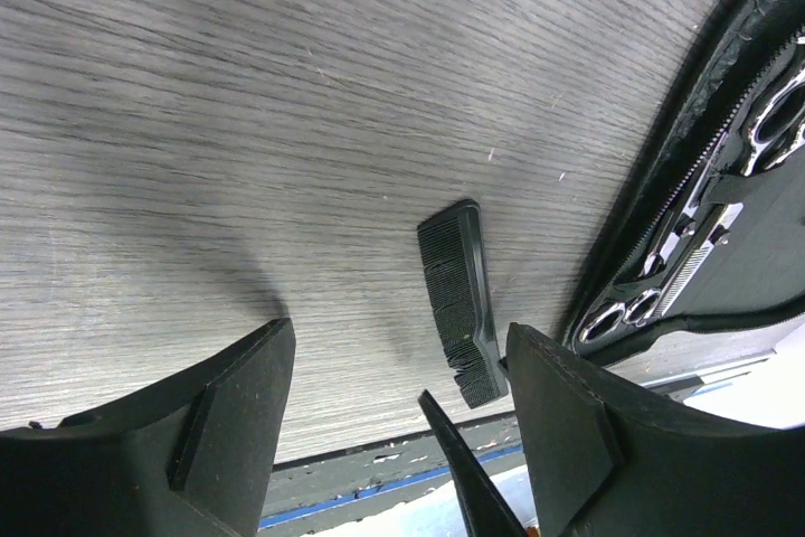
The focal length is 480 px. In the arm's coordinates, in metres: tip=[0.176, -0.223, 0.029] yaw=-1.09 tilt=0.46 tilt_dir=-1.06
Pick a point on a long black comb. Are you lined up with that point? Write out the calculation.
Long black comb: pixel (447, 234)
Where the gripper would land: (373, 288)
Error right in the image: about 0.026 m
Error up in the image: about 0.017 m
Image right, in the arm's axes = (cos(yaw), sin(yaw)) = (cos(-1.09), sin(-1.09)) = (0.462, -0.887)
Image up, in the arm's axes = (-sin(yaw), cos(yaw)) = (0.887, 0.462)
Move = error right * image right + error up * image up = 0.026 * (0.462, -0.887) + 0.017 * (0.887, 0.462) = (0.027, -0.015) m
New position = tip + move = (0.176, -0.223) + (0.027, -0.015) = (0.203, -0.238) m
Distance to move = sqrt(0.027^2 + (-0.015)^2) = 0.031 m
Lined up (within 0.02 m)? 0.031 >= 0.02, so no
